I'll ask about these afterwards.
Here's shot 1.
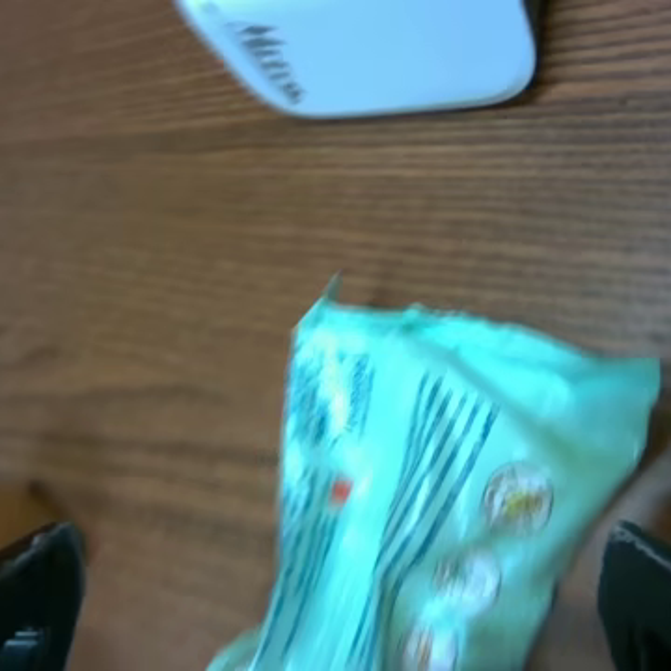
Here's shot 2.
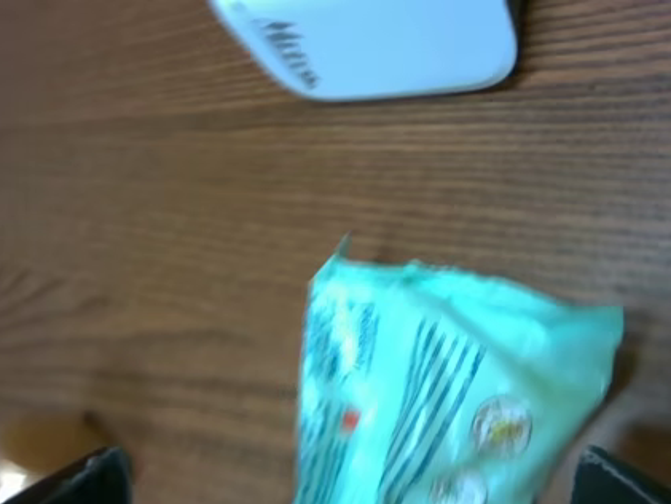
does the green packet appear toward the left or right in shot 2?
right

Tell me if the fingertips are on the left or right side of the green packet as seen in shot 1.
left

